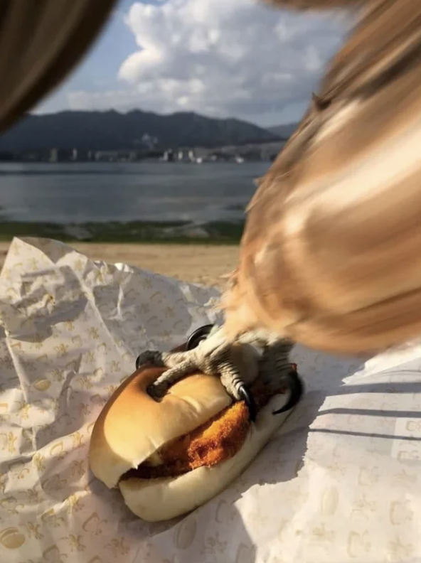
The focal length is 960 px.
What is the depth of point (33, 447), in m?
0.55
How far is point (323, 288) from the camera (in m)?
0.33
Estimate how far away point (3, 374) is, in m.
0.58
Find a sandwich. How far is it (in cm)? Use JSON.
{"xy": [180, 440], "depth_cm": 53.6}
